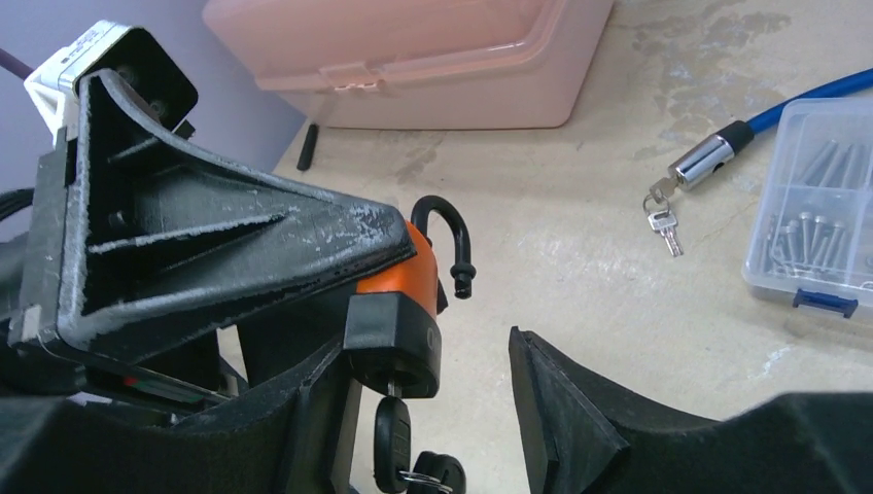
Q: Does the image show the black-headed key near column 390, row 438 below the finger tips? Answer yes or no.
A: Yes
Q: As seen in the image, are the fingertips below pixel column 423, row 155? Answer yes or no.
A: Yes
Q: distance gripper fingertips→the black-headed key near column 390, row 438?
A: 40 mm
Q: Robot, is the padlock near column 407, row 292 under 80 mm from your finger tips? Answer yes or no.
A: Yes
